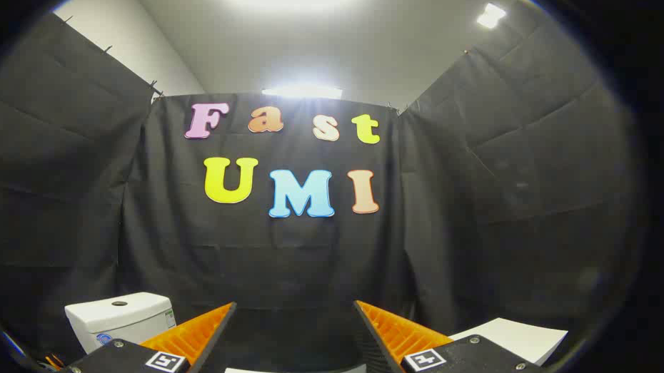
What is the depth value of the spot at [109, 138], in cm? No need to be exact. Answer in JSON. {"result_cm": 87}
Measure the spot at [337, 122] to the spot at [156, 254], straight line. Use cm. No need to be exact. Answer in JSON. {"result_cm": 146}
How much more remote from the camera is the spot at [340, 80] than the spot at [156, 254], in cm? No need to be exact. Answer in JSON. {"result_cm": 208}
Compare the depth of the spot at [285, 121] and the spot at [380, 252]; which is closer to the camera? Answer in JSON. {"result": "spot at [380, 252]"}
